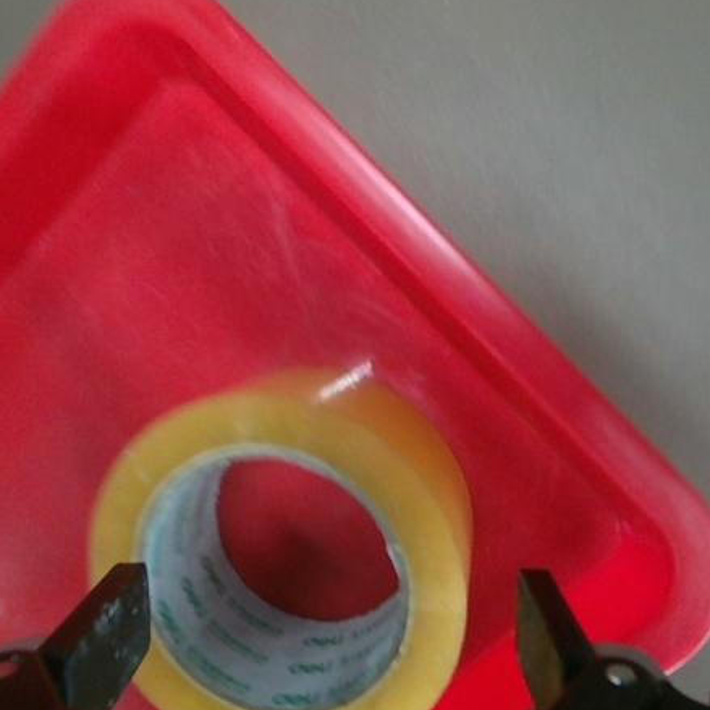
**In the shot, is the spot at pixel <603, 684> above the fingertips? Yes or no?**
No

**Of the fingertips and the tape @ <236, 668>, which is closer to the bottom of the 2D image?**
The tape @ <236, 668>

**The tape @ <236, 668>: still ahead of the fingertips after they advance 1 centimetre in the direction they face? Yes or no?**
Yes

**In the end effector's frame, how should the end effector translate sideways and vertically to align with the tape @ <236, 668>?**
3.5 centimetres left, then 4.5 centimetres down

